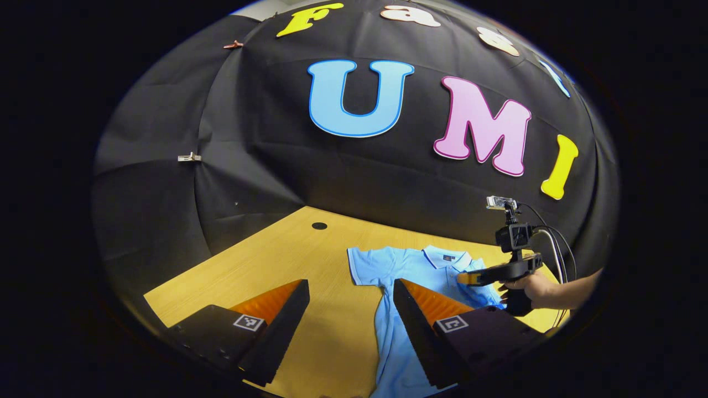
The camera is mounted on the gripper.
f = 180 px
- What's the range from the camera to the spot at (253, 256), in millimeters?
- 355 mm
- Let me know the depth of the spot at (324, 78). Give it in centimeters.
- 42.8 cm
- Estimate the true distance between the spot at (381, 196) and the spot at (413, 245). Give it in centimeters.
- 20.9 cm
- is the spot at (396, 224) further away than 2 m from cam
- No
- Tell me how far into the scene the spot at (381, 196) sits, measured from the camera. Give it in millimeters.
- 586 mm
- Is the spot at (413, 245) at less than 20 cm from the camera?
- No
